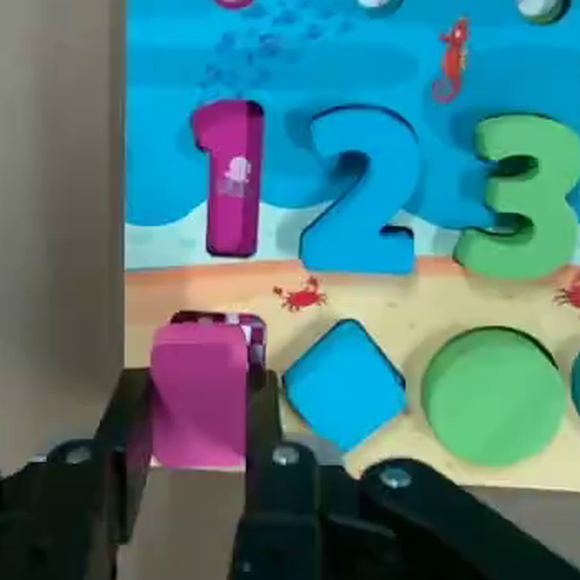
How far would I have to move to get from the blue diamond near x=348, y=388 to the green circle near x=494, y=398 in a straight line? Reply in plain English.
=> Best guess: 4 cm.
I need the width of the green circle. Reply in plain English.
=> Best guess: 4 cm.
Find the true width of the blue diamond. Reply in plain English.
=> About 3 cm, judging by the image.
depth from camera for the blue diamond
Reply in plain English.
=> Estimated at 17 cm.
What's the distance to the green circle from the camera position? Reply in plain English.
=> Its depth is about 17 cm.
